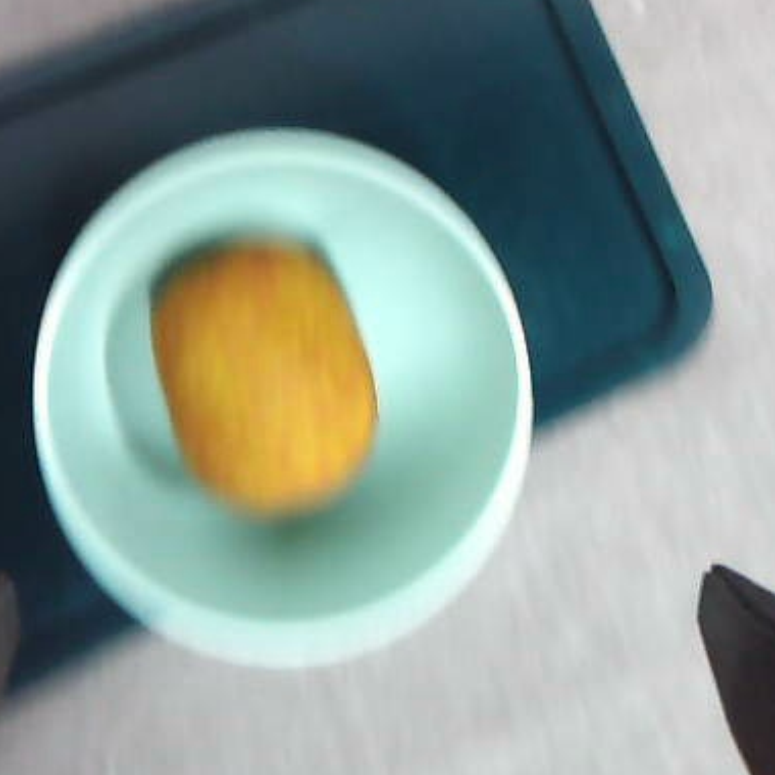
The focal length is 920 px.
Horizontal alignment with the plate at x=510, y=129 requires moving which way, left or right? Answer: I'm going with right.
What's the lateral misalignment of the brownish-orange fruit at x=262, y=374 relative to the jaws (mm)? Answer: It's 27 millimeters to the left.
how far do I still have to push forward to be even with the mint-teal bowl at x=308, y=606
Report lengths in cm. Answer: About 9.8 centimeters, forward only.
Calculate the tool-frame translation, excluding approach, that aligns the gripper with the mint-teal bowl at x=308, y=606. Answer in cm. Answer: You'd move 1.5 centimeters to the left and 6.9 centimeters down.
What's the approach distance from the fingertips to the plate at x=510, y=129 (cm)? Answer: Close to 20.2 centimeters.
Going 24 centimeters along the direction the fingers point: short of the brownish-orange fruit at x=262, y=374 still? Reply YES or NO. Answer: NO
